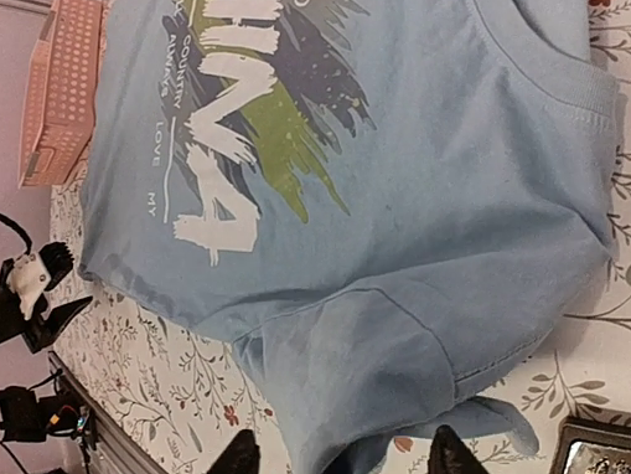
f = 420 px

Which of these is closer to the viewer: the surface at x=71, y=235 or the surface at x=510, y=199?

the surface at x=510, y=199

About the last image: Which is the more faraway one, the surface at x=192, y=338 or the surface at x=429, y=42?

the surface at x=192, y=338

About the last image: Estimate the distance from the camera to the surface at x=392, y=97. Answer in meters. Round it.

0.21 m

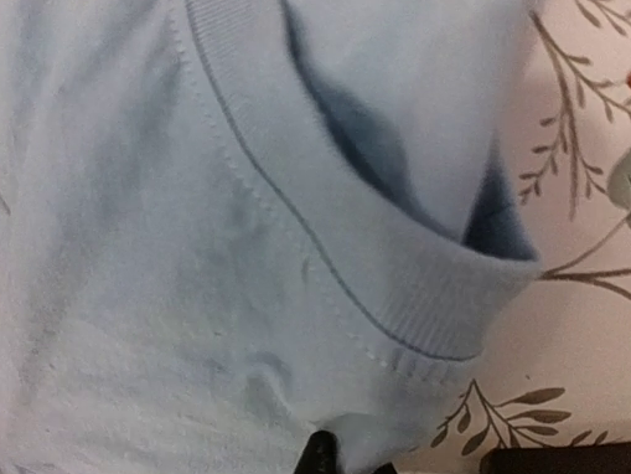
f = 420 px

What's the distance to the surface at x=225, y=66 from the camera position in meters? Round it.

0.08 m

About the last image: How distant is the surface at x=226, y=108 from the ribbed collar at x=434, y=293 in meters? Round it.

0.05 m

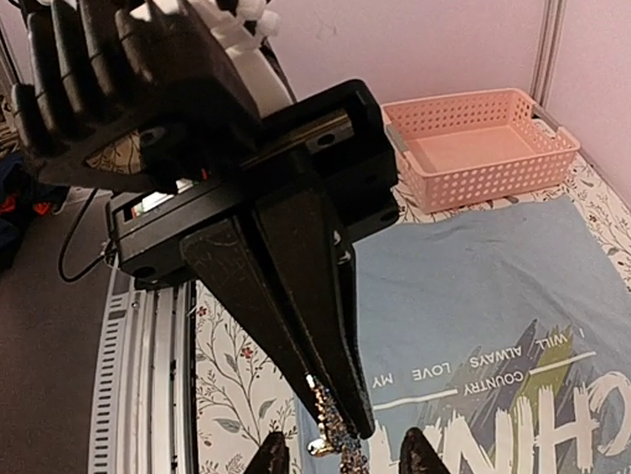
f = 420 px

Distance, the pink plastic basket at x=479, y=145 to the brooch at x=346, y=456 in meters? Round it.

0.72 m

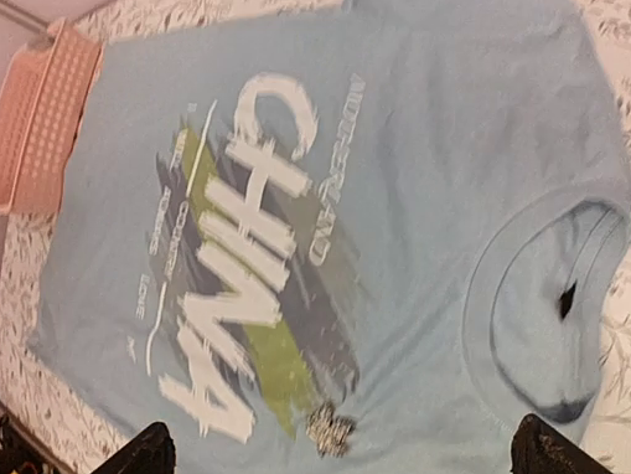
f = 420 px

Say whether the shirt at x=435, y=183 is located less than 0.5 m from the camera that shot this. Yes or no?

yes

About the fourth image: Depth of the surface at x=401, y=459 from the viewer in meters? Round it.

0.27 m

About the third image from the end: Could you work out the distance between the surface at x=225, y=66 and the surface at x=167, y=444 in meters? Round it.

0.10 m

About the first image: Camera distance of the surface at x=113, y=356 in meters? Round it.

0.48 m

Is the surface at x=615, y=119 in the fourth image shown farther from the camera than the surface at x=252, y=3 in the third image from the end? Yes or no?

yes

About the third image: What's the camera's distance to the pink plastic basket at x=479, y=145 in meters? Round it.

0.72 m

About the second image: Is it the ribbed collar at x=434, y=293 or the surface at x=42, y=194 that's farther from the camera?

the surface at x=42, y=194

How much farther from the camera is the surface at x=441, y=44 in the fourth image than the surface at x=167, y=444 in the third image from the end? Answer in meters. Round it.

0.19 m

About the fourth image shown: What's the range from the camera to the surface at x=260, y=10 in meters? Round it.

0.41 m

